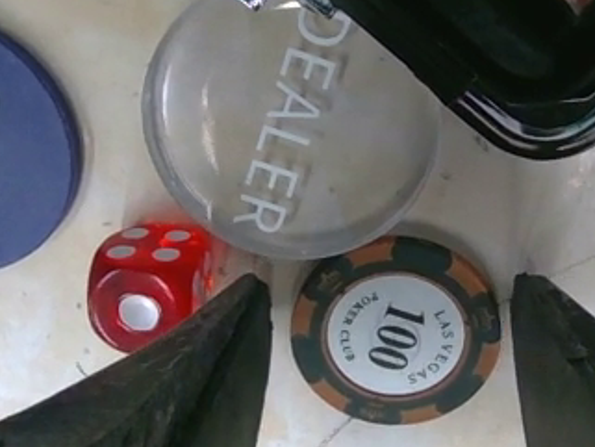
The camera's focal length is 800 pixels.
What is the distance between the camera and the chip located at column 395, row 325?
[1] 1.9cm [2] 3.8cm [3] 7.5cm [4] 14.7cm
[4] 14.7cm
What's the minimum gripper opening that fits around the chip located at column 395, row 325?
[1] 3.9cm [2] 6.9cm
[1] 3.9cm
